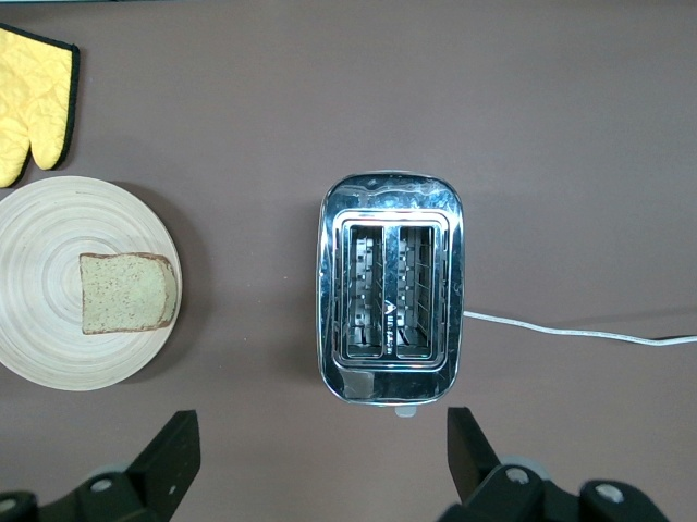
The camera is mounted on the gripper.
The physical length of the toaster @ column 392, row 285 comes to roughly twenty-four centimetres.
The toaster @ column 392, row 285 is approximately fifteen centimetres in width.
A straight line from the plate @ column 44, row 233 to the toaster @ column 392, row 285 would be fifty-one centimetres long.
